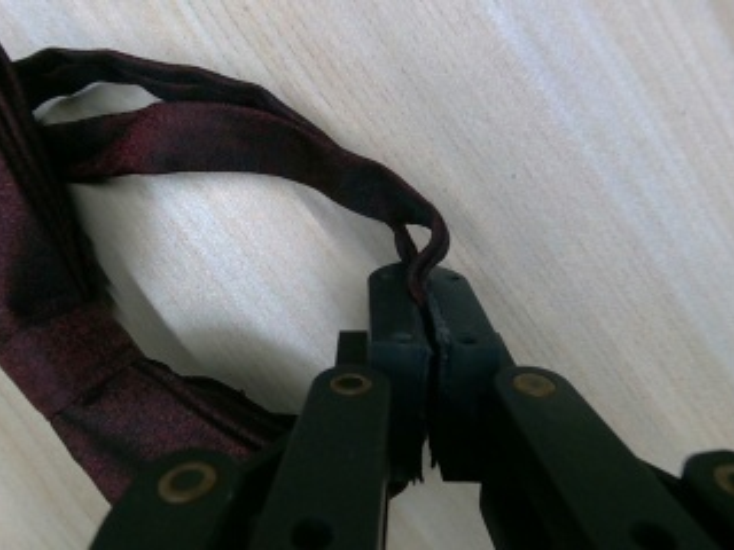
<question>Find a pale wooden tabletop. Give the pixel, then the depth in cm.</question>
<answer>627,147, 10.9 cm</answer>
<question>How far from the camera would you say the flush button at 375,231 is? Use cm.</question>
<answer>Flush button not visible</answer>
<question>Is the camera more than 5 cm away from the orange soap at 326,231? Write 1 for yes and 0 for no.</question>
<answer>Not in frame</answer>
